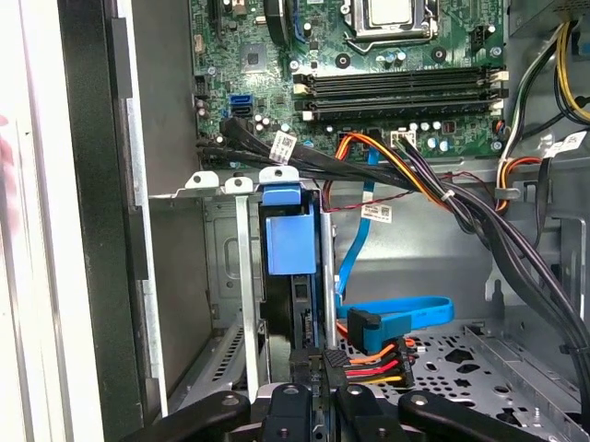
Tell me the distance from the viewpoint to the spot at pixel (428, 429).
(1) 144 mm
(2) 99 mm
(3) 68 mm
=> (2) 99 mm
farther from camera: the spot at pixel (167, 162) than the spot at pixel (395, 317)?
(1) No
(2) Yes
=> (2) Yes
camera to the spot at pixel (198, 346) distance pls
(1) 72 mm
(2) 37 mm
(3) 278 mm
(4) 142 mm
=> (3) 278 mm
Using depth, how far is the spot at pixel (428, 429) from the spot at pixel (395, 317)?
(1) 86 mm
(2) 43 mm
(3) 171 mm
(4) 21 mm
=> (1) 86 mm
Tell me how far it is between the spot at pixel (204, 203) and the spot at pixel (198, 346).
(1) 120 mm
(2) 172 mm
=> (1) 120 mm
